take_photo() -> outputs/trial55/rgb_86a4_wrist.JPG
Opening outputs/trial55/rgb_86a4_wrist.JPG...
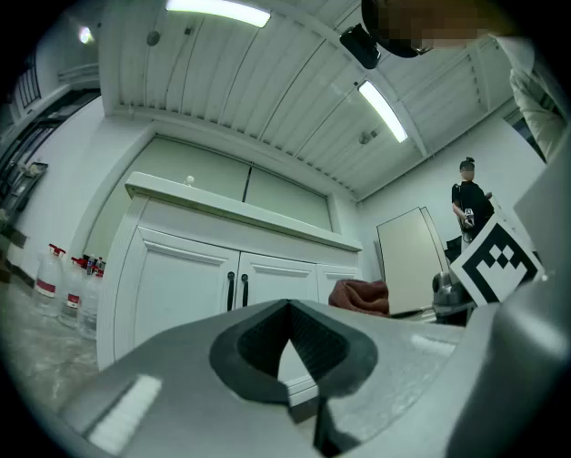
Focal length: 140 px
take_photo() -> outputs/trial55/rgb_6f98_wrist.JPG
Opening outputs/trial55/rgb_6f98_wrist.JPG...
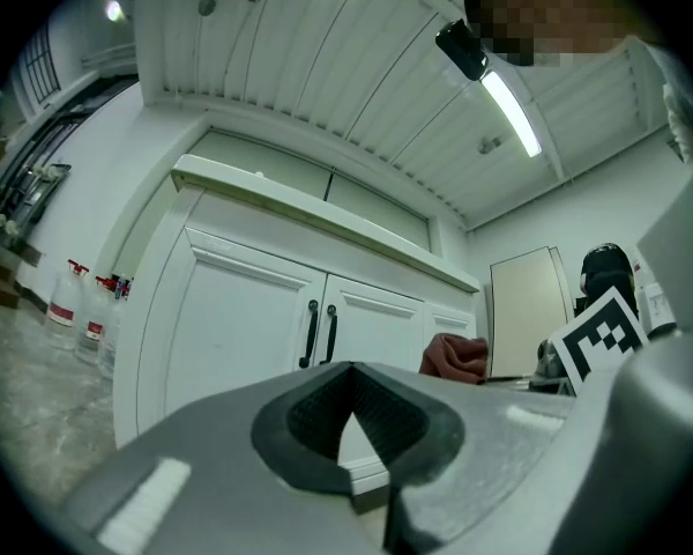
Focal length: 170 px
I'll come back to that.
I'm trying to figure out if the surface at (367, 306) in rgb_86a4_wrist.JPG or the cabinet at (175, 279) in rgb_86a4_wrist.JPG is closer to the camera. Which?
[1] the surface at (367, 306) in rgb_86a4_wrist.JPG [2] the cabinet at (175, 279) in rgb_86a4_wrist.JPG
1
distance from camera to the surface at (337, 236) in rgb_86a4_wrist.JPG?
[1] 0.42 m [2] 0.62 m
2
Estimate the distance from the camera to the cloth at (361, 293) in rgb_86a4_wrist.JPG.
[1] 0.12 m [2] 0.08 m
1
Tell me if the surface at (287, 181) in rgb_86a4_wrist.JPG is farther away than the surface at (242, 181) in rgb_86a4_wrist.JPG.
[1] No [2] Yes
2
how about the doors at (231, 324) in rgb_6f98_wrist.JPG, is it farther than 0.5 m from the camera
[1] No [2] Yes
1
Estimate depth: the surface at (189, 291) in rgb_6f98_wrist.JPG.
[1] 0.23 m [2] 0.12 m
1
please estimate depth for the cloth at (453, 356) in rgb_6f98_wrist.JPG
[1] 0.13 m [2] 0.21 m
1
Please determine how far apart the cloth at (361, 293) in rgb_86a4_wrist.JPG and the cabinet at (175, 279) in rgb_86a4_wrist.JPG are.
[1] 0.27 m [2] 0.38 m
2
